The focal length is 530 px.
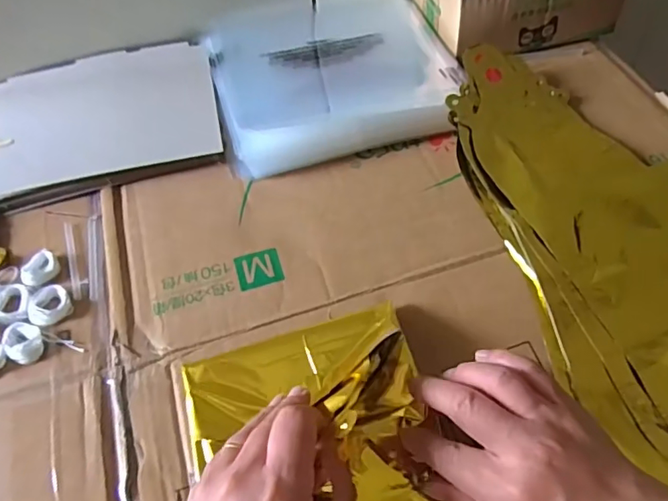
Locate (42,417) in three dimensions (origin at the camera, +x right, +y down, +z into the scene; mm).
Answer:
(-190, 111, 356)

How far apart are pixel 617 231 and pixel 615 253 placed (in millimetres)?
22

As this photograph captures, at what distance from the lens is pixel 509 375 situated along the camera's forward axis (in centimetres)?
27.2

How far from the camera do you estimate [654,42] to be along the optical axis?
1.149 metres

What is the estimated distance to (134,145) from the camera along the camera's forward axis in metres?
0.575

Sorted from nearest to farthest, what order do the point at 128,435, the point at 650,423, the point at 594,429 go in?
the point at 594,429
the point at 650,423
the point at 128,435

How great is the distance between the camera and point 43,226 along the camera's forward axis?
465mm

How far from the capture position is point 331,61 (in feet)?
1.784

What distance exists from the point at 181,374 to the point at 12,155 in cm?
29.2

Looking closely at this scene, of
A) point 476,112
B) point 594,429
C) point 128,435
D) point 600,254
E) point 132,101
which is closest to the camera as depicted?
point 594,429

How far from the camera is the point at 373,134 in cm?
49.0

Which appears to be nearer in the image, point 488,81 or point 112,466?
point 112,466

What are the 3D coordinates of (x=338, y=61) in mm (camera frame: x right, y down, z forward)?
(8, -187, 545)

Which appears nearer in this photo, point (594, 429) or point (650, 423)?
point (594, 429)

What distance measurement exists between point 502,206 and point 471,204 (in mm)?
25

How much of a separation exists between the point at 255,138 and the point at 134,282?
15.3cm

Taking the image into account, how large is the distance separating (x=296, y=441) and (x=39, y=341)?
23.6 cm

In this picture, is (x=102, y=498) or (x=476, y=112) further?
(x=476, y=112)

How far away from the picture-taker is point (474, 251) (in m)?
0.399

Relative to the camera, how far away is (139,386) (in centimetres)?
36.3

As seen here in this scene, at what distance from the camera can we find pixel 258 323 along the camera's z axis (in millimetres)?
382

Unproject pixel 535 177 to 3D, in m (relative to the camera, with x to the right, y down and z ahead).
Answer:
(0.169, -0.060, 0.433)

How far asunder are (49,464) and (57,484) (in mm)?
15
